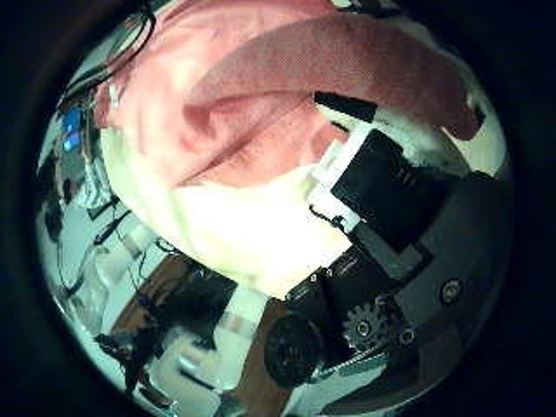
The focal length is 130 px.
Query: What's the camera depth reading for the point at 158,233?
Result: 33.0 cm.
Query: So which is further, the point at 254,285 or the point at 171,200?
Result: The point at 254,285, I'd say.
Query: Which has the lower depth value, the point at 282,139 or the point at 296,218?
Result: Pretty sure it's the point at 282,139.
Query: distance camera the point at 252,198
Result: It's roughly 15.2 cm from the lens.
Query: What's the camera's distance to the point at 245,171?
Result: It's 13.4 cm away.
